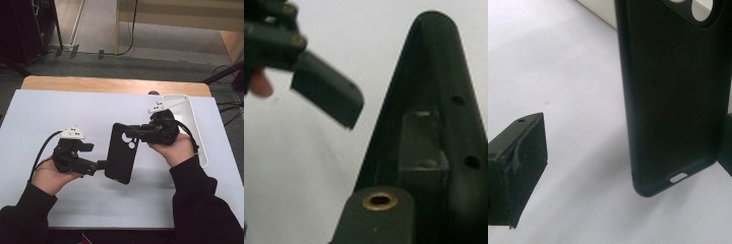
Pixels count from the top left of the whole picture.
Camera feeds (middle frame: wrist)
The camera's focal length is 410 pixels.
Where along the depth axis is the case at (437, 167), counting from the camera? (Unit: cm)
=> ~7.7 centimeters
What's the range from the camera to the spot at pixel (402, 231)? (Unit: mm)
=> ~64 millimeters
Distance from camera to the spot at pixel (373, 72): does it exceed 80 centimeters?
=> No
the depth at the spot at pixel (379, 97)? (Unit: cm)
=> ~35.9 centimeters
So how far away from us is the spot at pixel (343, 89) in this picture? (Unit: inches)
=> ~8.3 inches
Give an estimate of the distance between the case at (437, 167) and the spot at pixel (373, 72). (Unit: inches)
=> ~12.2 inches
